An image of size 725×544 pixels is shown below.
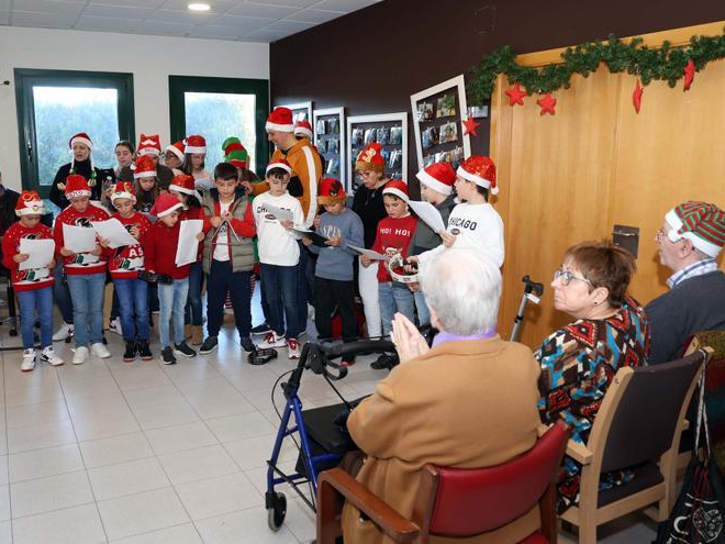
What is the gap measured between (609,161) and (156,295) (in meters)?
3.89

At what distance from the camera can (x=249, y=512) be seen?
2.89 metres

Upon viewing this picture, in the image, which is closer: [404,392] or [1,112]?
[404,392]

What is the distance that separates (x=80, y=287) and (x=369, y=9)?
12.4 feet

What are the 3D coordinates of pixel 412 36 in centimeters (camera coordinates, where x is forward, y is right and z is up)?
(582, 44, 208)

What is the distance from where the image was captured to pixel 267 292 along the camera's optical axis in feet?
17.0

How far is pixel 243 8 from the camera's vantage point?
6310mm

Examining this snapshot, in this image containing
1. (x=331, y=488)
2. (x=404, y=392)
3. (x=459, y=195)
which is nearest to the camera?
(x=404, y=392)

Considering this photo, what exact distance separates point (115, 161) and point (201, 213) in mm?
3361

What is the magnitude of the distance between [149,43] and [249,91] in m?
1.33

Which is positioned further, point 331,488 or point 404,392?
point 331,488

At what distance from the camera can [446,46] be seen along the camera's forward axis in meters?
5.43

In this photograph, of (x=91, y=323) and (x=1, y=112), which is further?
(x=1, y=112)

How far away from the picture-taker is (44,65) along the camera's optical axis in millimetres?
7208

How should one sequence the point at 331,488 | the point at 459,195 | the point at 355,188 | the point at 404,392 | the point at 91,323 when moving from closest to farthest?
the point at 404,392, the point at 331,488, the point at 459,195, the point at 91,323, the point at 355,188

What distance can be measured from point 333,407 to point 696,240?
167cm

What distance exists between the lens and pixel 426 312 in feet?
14.9

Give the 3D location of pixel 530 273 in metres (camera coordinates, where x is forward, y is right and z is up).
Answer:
(4.97, 1.25, -0.01)

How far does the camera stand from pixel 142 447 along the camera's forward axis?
348cm

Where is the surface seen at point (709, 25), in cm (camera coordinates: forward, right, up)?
(360, 185, 132)

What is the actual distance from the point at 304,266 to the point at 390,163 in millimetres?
1360

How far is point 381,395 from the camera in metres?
1.63

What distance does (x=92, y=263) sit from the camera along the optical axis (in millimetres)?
4663
